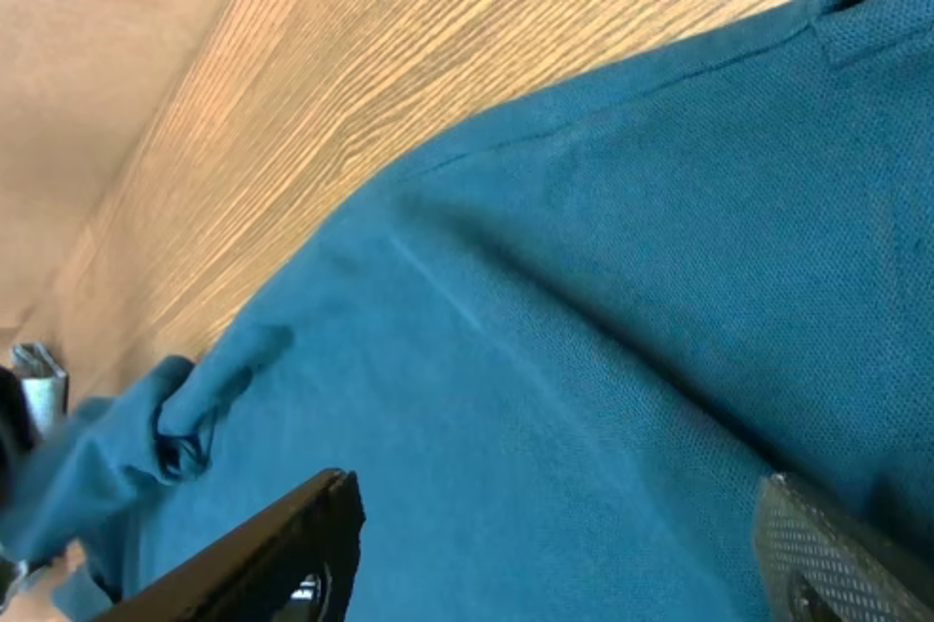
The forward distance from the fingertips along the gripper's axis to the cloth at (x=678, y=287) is 8.2 cm.
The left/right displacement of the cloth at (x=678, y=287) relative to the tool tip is 3.3 cm to the right.
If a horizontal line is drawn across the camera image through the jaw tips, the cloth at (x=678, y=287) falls above it.
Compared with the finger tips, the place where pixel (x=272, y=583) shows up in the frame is lower.
